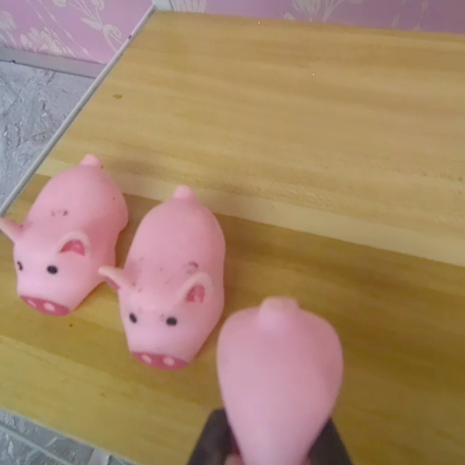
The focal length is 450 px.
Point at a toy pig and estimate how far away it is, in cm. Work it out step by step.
Pixel: (77, 217)
Opposite edges: (36, 197), (99, 283)
Size in pixels = sqrt((99 - 36)^2 + (283 - 197)^2) = 107 px
Real size ≈ 3.5 cm
Depth = focal length * real size / size in pixels = 450 * 3.5 / 107 = 14.7 cm
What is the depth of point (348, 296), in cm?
14.5
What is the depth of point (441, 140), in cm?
17.9
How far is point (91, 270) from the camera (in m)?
0.147
